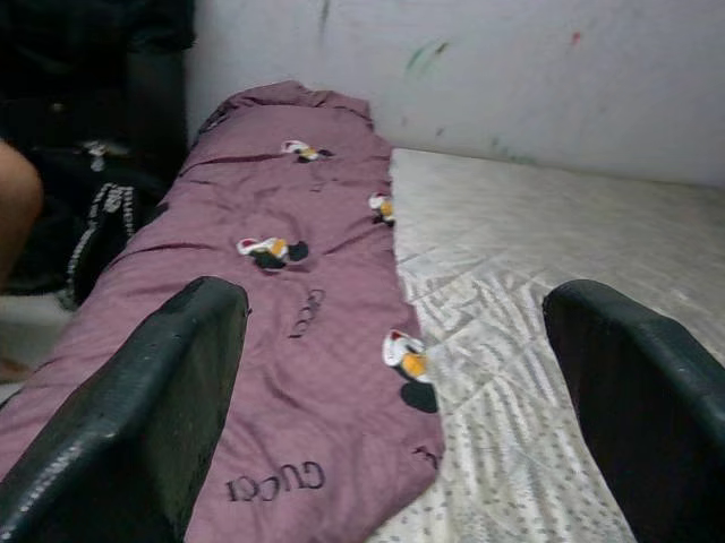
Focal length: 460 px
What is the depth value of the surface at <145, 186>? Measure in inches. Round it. 43 inches from the camera.
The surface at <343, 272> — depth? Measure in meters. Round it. 0.76 meters from the camera.
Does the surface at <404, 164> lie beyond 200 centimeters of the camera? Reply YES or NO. NO.
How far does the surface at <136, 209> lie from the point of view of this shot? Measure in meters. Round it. It's 1.10 meters away.
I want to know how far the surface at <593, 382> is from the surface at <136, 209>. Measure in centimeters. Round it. 118 centimeters or so.
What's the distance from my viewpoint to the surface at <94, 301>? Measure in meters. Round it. Maybe 0.66 meters.
